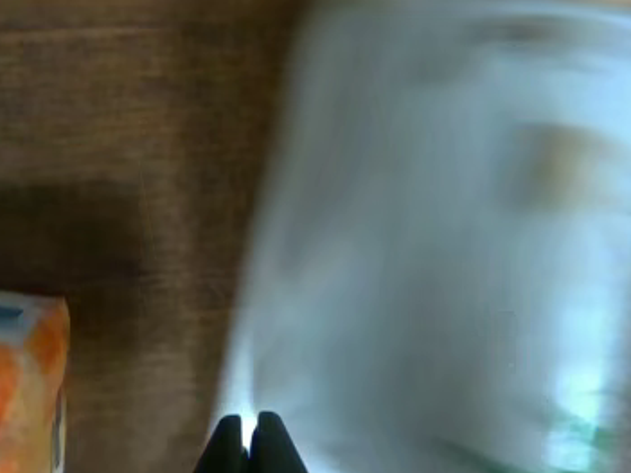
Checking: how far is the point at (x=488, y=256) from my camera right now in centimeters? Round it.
The point at (x=488, y=256) sits about 12 centimetres away.
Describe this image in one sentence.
A blurry close-up from above of a dark brown wood-look surface, with a large pale grey, shiny object on the right, part of an orange and white item at the left edge, and two black gripper tips at the bottom.
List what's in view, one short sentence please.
A brown wood-look surface, a large blurry pale grey object, part of an orange and white item, and two black gripper tips.
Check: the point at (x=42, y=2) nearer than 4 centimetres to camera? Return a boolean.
false
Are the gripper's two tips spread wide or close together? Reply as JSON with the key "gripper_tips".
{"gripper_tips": "close together"}
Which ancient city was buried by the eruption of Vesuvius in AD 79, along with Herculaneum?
Pompeii
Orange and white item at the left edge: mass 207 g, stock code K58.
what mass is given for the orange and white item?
207 g
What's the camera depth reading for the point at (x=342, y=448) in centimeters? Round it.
Close to 12 centimetres.
